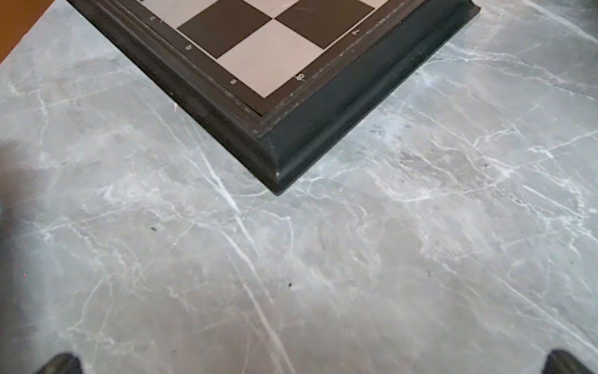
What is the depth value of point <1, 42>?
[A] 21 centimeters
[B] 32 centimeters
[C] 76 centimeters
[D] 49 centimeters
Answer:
B
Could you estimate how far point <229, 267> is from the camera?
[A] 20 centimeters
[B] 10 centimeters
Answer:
A
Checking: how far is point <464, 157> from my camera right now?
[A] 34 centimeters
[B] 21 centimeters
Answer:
B
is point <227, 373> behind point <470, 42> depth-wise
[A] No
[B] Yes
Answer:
A
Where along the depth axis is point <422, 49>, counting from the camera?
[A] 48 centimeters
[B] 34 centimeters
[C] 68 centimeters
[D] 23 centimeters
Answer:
D
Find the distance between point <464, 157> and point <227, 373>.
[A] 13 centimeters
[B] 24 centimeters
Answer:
A
